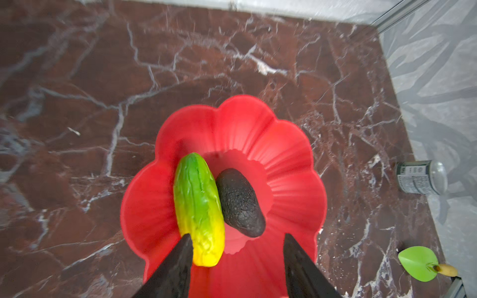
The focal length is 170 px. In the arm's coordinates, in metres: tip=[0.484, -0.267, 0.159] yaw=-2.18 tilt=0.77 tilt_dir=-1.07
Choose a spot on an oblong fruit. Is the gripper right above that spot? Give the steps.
Oblong fruit: pixel (199, 215)
Where the gripper would land: (201, 217)
Offset right in the image ≈ -0.003 m
Offset up in the image ≈ 0.002 m
Image right, in the arm's axes = (cos(yaw), sin(yaw)) = (cos(-2.18), sin(-2.18)) = (-0.572, -0.820)
Image up, in the arm's axes = (-sin(yaw), cos(yaw)) = (0.820, -0.572)
Move = offset right * image right + offset up * image up = -0.003 * (-0.572, -0.820) + 0.002 * (0.820, -0.572) = (0.003, 0.001) m
Goal = tip + move = (0.484, -0.267) + (0.003, 0.001) = (0.487, -0.266) m
Distance to move = sqrt(0.003^2 + 0.001^2) = 0.003 m
Lined up (within 0.02 m)? 0.003 < 0.02, so yes
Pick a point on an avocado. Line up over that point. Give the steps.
Avocado: pixel (242, 213)
Where the gripper would land: (201, 217)
Offset right in the image ≈ 0.049 m
Offset up in the image ≈ 0.000 m
Image right, in the arm's axes = (cos(yaw), sin(yaw)) = (cos(-2.18), sin(-2.18)) = (-0.572, -0.820)
Image up, in the arm's axes = (-sin(yaw), cos(yaw)) = (0.820, -0.572)
Move = offset right * image right + offset up * image up = 0.049 * (-0.572, -0.820) + 0.000 * (0.820, -0.572) = (-0.028, -0.040) m
Goal = tip + move = (0.484, -0.267) + (-0.028, -0.040) = (0.456, -0.307) m
Distance to move = sqrt((-0.028)^2 + (-0.040)^2) = 0.049 m
Lined up before the move (within 0.02 m)? 0.049 >= 0.02, so no
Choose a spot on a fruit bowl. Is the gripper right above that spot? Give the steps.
Fruit bowl: pixel (237, 134)
Where the gripper would land: (201, 217)
Offset right in the image ≈ 0.054 m
Offset up in the image ≈ 0.099 m
Image right, in the arm's axes = (cos(yaw), sin(yaw)) = (cos(-2.18), sin(-2.18)) = (-0.572, -0.820)
Image up, in the arm's axes = (-sin(yaw), cos(yaw)) = (0.820, -0.572)
Move = offset right * image right + offset up * image up = 0.054 * (-0.572, -0.820) + 0.099 * (0.820, -0.572) = (0.050, -0.101) m
Goal = tip + move = (0.484, -0.267) + (0.050, -0.101) = (0.534, -0.368) m
Distance to move = sqrt(0.050^2 + (-0.101)^2) = 0.113 m
Lined up (within 0.02 m)? 0.113 >= 0.02, so no
